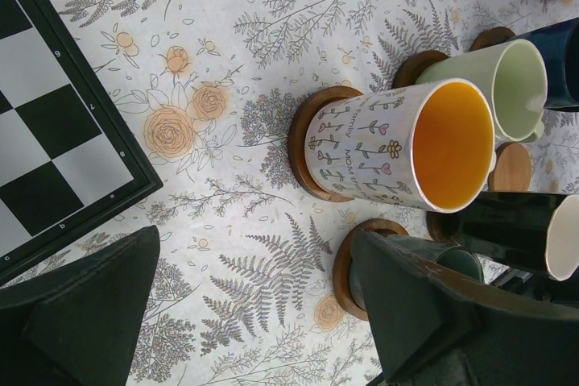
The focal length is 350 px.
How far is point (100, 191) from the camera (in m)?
0.230
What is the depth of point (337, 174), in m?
0.275
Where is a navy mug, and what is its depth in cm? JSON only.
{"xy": [567, 41], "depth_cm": 33.6}
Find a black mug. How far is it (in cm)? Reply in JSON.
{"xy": [522, 228], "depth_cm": 32.9}
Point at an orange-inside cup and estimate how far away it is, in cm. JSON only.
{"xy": [452, 135], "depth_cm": 25.9}
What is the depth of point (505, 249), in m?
0.346
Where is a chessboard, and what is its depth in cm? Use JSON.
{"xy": [35, 168], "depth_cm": 21.2}
